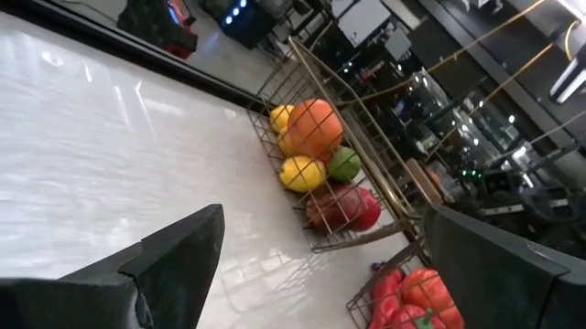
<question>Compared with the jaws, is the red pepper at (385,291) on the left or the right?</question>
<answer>right</answer>
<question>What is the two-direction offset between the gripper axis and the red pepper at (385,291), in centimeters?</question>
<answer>right: 10.5 cm, down: 22.4 cm</answer>
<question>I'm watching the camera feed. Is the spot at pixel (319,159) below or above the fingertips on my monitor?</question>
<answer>above</answer>
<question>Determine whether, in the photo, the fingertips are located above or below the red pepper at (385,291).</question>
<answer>above</answer>
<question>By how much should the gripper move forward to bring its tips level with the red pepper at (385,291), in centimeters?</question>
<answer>20.5 cm</answer>
